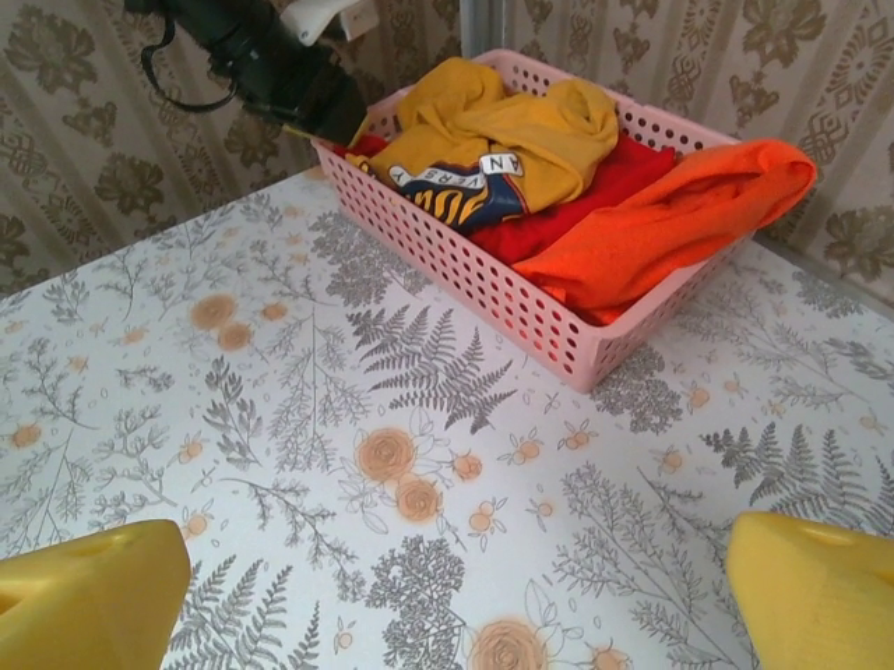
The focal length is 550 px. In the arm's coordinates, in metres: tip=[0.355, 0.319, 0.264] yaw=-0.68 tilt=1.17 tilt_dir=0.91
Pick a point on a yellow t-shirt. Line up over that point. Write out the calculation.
Yellow t-shirt: pixel (489, 126)
Where the gripper would land: below the picture
Offset right in the picture ≈ 0.031 m
Offset up in the picture ≈ 0.411 m
Picture right, in the arm's axes = (cos(yaw), sin(yaw)) = (cos(-0.68), sin(-0.68)) = (0.778, -0.629)
Picture up, in the arm's axes = (-sin(yaw), cos(yaw)) = (0.629, 0.778)
Move = offset right · picture right + offset up · picture up = 0.031 · (0.778, -0.629) + 0.411 · (0.629, 0.778) = (0.283, 0.300) m
New position = tip + move = (0.355, 0.319) + (0.283, 0.300) = (0.638, 0.619) m
Distance to move = √(0.283² + 0.300²) = 0.412 m
Lined up before moving (within 0.02 m)? 0.412 ≥ 0.02, so no
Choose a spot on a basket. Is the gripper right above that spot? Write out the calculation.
Basket: pixel (461, 265)
Where the gripper would land: below the picture
Offset right in the picture ≈ 0.002 m
Offset up in the picture ≈ 0.281 m
Picture right, in the arm's axes = (cos(yaw), sin(yaw)) = (cos(-0.68), sin(-0.68)) = (0.778, -0.629)
Picture up, in the arm's axes = (-sin(yaw), cos(yaw)) = (0.629, 0.778)
Move = offset right · picture right + offset up · picture up = 0.002 · (0.778, -0.629) + 0.281 · (0.629, 0.778) = (0.178, 0.217) m
New position = tip + move = (0.355, 0.319) + (0.178, 0.217) = (0.533, 0.536) m
Distance to move = √(0.178² + 0.217²) = 0.281 m
Lined up (within 0.02 m)? 0.281 ≥ 0.02, so no
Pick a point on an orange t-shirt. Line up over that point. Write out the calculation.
Orange t-shirt: pixel (671, 224)
Where the gripper would land: below the picture
Offset right in the picture ≈ 0.137 m
Offset up in the picture ≈ 0.246 m
Picture right, in the arm's axes = (cos(yaw), sin(yaw)) = (cos(-0.68), sin(-0.68)) = (0.778, -0.629)
Picture up, in the arm's axes = (-sin(yaw), cos(yaw)) = (0.629, 0.778)
Move = offset right · picture right + offset up · picture up = 0.137 · (0.778, -0.629) + 0.246 · (0.629, 0.778) = (0.261, 0.105) m
New position = tip + move = (0.355, 0.319) + (0.261, 0.105) = (0.616, 0.424) m
Distance to move = √(0.261² + 0.105²) = 0.281 m
Lined up before moving (within 0.02 m)? 0.281 ≥ 0.02, so no
